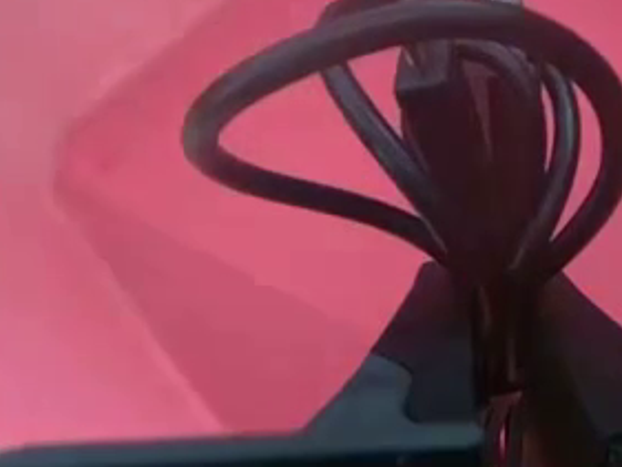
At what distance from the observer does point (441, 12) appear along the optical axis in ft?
0.283

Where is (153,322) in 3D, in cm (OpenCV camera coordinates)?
(-4.2, 2.4, 20.8)

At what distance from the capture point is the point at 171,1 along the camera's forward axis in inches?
8.85

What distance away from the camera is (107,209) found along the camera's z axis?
0.714 feet

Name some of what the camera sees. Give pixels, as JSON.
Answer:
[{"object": "coiled black cable", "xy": [432, 122]}]

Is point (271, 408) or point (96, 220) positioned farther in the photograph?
point (96, 220)

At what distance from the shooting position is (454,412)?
6.3 centimetres

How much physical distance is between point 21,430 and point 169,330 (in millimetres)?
48

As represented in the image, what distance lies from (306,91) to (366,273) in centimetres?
5.5

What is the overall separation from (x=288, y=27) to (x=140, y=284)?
85 millimetres

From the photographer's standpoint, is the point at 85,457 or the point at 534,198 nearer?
the point at 85,457

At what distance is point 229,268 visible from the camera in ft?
0.676

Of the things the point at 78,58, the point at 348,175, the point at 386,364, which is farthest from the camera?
the point at 78,58

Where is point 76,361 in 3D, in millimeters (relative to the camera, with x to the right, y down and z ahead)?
(-62, 35, 212)

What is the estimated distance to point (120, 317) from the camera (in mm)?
211

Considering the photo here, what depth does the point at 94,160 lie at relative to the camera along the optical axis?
22.1 cm

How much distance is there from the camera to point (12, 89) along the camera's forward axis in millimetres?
232

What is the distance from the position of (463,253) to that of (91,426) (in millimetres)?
143
